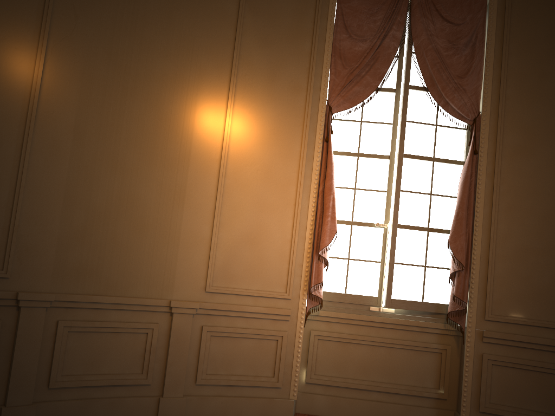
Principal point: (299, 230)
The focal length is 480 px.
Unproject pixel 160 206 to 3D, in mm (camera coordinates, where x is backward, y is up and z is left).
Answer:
(-3647, 179, 1055)

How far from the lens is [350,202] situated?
429 cm

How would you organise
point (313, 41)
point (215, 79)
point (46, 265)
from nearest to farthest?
point (46, 265) → point (215, 79) → point (313, 41)

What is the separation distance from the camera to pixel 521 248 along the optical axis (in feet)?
12.5

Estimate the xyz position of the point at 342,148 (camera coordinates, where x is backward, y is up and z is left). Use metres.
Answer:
(-4.34, 0.74, -0.39)

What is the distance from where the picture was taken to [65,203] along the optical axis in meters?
3.27

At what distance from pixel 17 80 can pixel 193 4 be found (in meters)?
1.48

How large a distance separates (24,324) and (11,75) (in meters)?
1.59

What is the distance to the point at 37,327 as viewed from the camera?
123 inches

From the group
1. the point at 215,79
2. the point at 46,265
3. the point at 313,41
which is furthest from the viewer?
the point at 313,41

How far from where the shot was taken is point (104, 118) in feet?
11.3

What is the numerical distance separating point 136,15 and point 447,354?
3.67m

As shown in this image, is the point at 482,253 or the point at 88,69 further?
the point at 482,253

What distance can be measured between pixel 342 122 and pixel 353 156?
1.09 ft

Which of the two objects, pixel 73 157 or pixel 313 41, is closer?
pixel 73 157

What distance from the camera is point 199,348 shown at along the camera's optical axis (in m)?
3.73

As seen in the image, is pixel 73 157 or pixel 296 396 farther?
pixel 296 396

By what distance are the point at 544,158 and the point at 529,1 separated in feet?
4.43

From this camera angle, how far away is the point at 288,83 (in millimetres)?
4074

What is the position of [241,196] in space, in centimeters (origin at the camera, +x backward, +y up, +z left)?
(-391, 27, 47)

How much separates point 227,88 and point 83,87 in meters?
1.09

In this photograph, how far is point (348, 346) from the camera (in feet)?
13.7

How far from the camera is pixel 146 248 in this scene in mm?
3585
